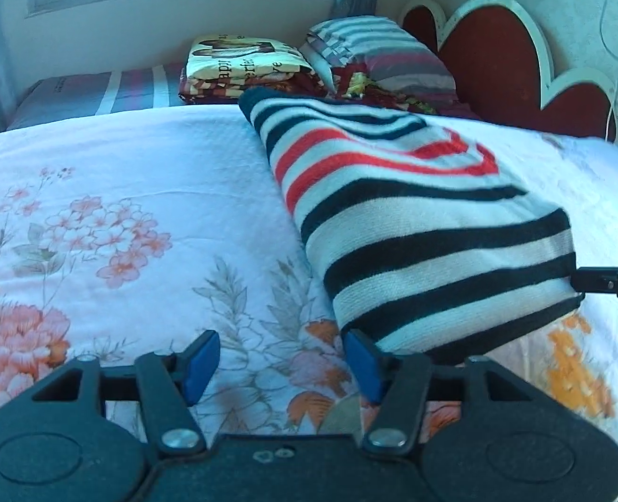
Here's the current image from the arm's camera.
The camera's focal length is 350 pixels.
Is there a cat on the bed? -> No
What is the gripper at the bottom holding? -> Nothing, it's open
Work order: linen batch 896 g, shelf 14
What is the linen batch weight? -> 896 g
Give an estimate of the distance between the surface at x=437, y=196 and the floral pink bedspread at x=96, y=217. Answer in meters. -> 0.236 meters
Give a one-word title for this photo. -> Bedroom
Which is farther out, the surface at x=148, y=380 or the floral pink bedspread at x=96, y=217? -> the floral pink bedspread at x=96, y=217
